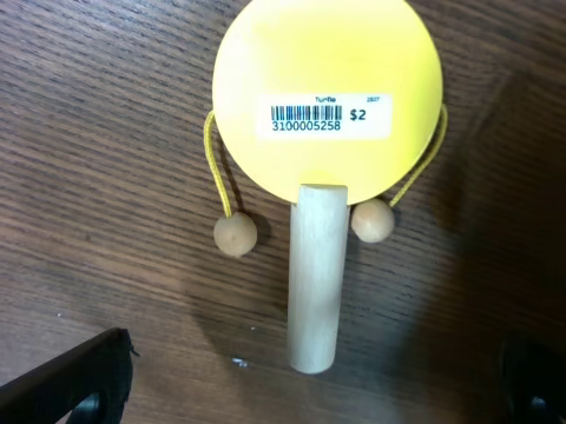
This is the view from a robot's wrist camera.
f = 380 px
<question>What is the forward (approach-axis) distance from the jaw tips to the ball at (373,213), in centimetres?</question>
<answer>1.8</answer>
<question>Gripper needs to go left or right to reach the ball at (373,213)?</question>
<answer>right</answer>
